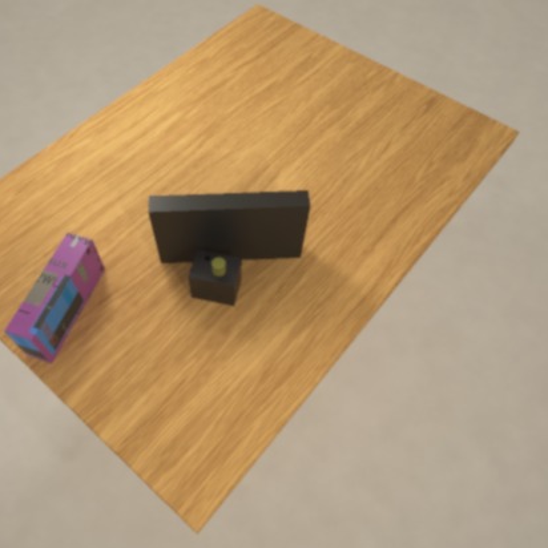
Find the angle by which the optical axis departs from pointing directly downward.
32 deg
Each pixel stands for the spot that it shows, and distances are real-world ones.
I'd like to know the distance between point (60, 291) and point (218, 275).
19.6 centimetres
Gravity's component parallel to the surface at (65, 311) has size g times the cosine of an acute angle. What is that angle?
0 deg
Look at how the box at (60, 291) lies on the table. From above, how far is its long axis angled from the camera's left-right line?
73 deg
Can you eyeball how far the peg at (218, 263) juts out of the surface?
1.8 centimetres
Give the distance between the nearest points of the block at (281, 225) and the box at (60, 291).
7.9 centimetres
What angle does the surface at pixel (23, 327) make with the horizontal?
1 deg
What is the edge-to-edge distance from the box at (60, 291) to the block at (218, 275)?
13.2 centimetres
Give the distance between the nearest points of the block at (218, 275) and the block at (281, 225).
1.6 centimetres
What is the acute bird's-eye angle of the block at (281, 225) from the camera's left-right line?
5 deg
